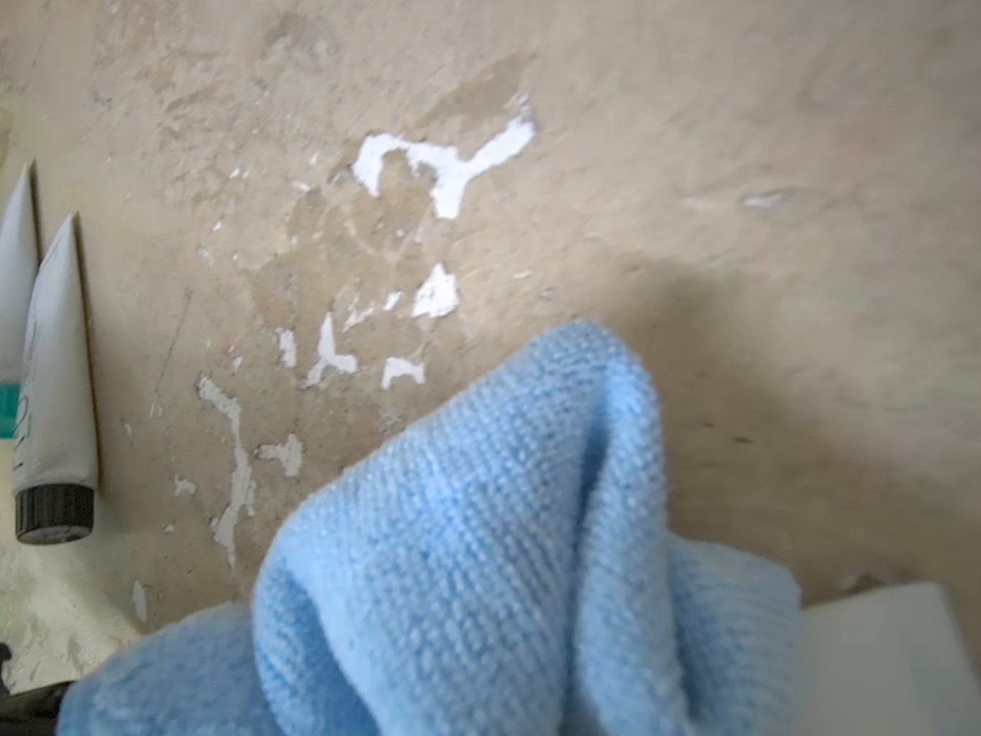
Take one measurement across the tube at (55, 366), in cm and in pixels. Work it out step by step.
Physical size ≈ 16.4 cm
Edges: (55, 236), (55, 543)
Size in the image = 543 − 236 = 307 px
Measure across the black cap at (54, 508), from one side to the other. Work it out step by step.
Physical size ≈ 2.7 cm
Edges: (54, 484), (54, 543)
Size in the image = 543 − 484 = 59 px
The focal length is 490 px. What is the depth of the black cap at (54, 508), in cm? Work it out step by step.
Depth = focal length × physical size / size in the image = 490 × 2.7 / 59 = 22.4 cm
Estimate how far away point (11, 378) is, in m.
0.254
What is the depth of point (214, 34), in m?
0.199
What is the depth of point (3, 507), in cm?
31.4
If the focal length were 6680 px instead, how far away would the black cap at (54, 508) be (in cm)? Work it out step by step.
Depth = focal length × physical size / size in the image = 6680 × 2.7 / 59 = 305.7 cm
